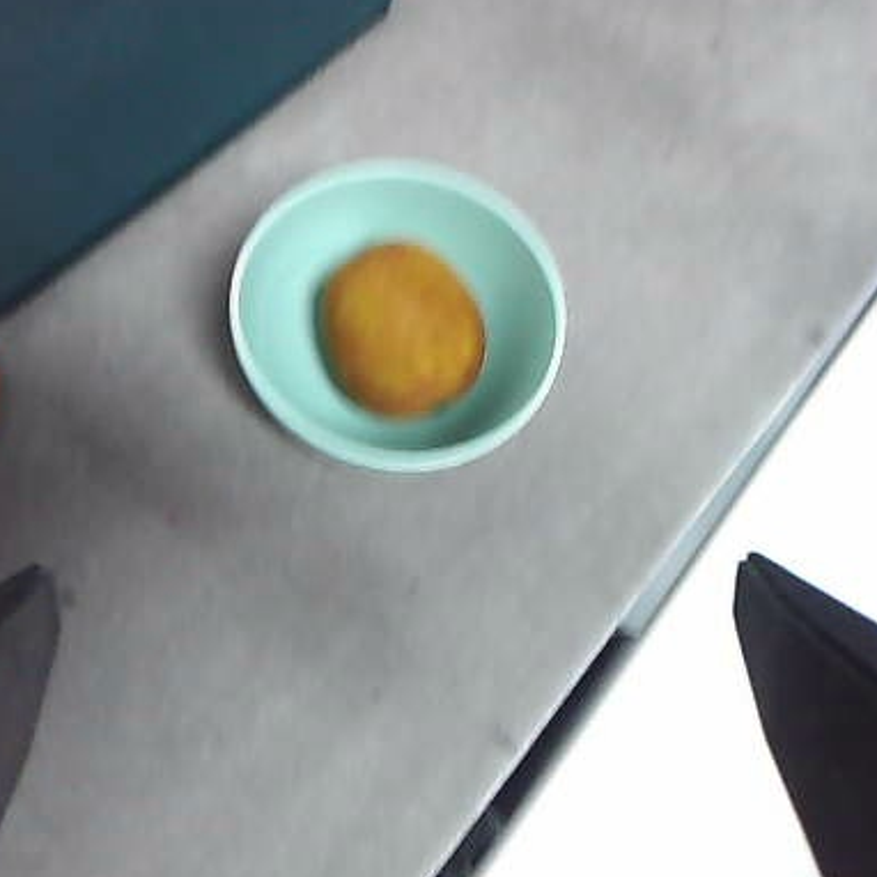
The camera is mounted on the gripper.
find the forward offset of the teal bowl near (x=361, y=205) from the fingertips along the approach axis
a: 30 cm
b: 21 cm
a: 30 cm
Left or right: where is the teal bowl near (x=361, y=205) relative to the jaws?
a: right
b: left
b: left
